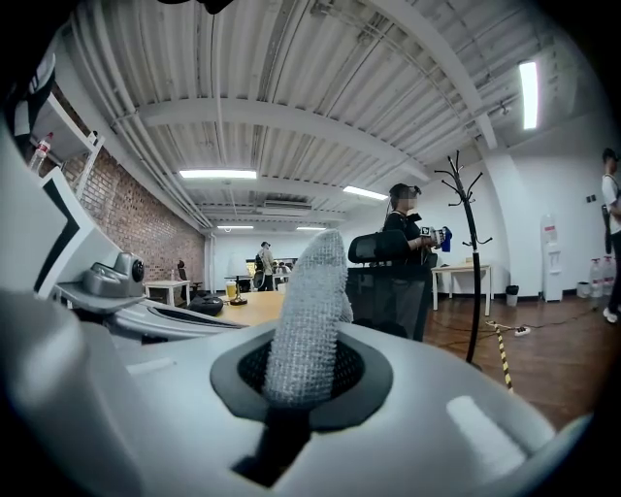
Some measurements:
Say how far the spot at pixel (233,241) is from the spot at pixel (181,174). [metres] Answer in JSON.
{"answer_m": 3.44}
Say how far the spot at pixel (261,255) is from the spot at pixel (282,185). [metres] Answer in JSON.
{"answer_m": 1.70}
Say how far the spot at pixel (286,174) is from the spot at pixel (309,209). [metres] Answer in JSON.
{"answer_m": 1.42}
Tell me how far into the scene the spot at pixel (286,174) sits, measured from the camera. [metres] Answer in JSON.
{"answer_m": 2.92}
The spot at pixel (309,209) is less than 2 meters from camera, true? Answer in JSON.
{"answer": false}
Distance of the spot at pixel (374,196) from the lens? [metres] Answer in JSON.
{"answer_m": 3.00}
